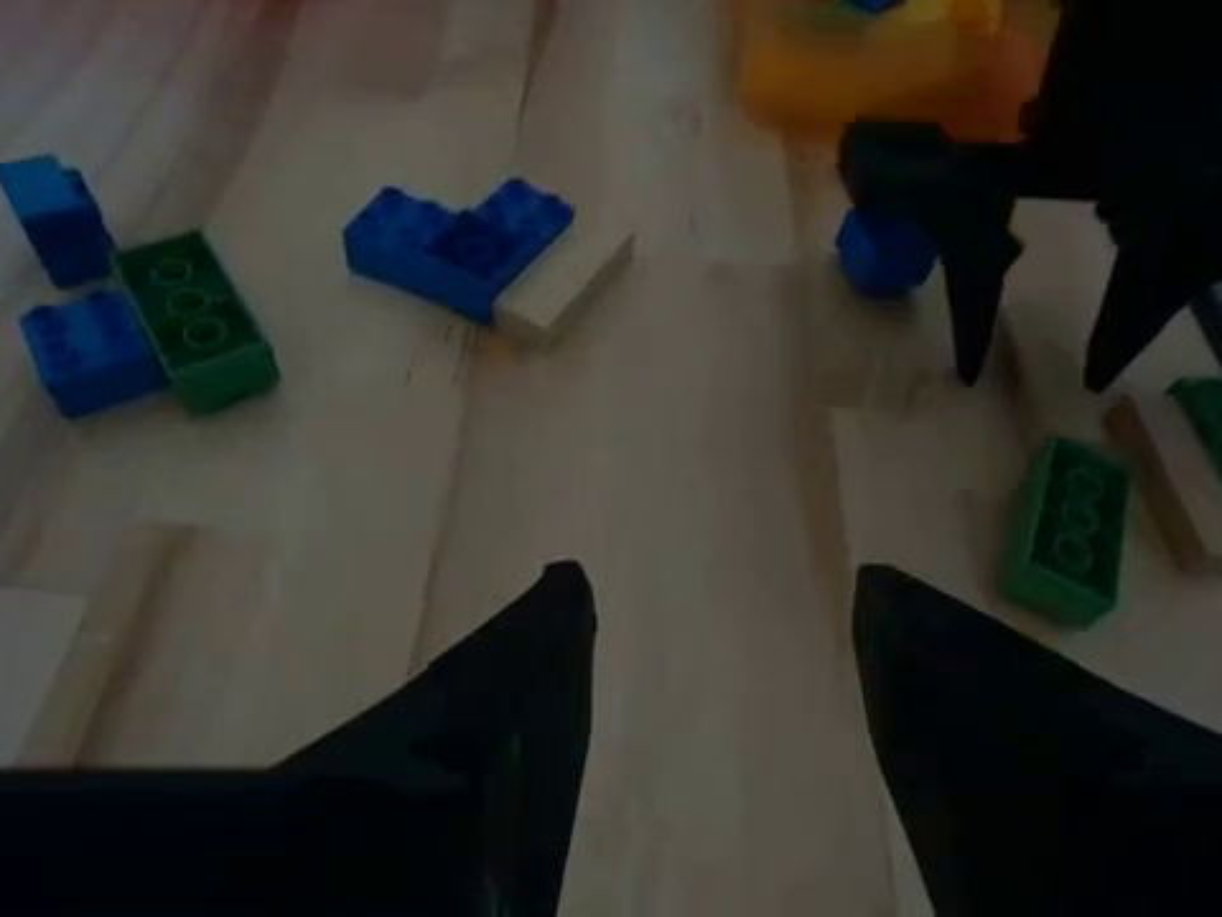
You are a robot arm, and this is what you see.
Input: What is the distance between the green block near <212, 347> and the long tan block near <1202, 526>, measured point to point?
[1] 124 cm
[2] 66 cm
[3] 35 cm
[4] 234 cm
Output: 3
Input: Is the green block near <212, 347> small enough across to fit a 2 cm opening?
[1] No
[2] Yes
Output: 1
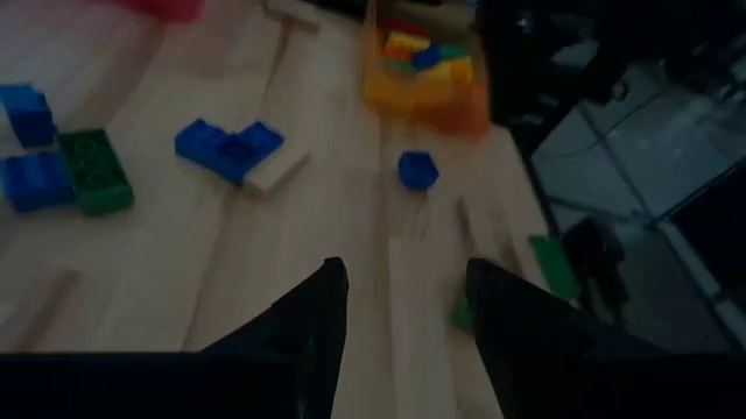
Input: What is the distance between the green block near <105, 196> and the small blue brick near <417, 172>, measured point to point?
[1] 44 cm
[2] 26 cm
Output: 2
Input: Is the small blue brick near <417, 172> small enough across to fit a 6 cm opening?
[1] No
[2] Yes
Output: 2
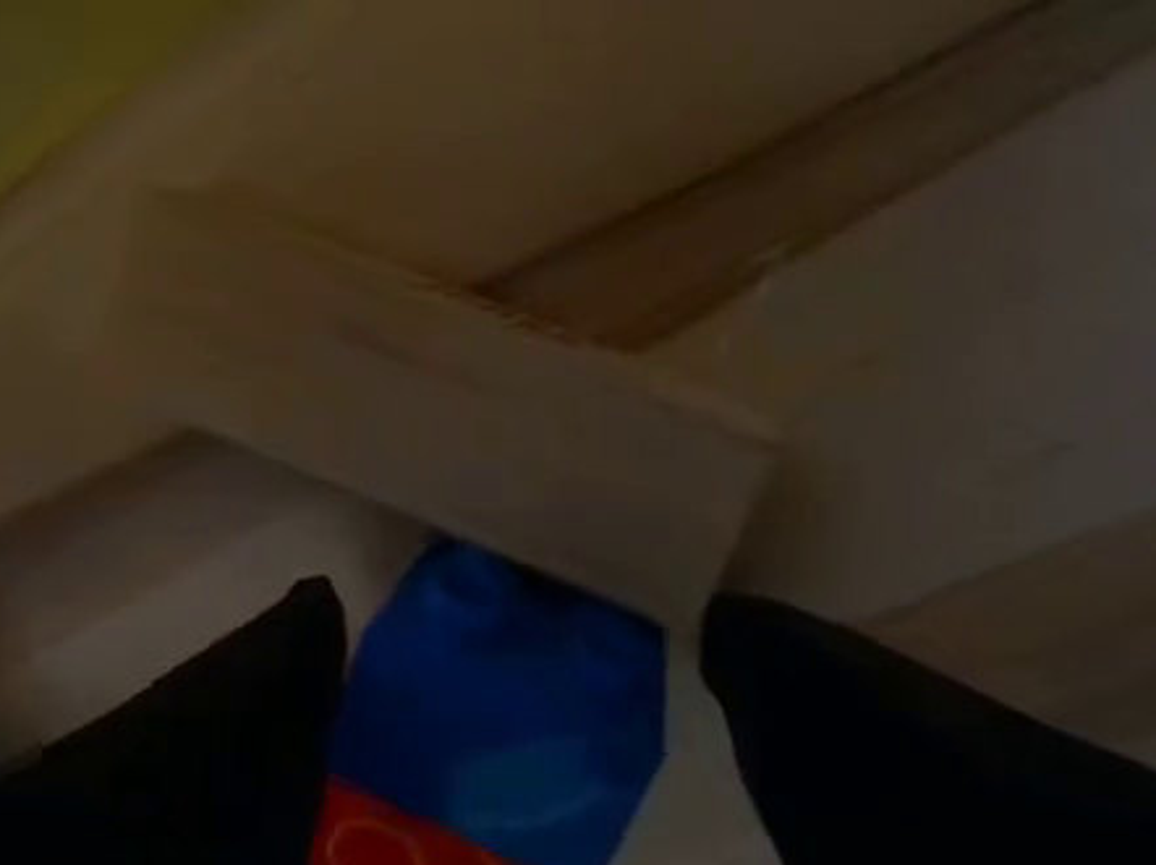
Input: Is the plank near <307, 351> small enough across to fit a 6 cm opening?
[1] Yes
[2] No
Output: 1
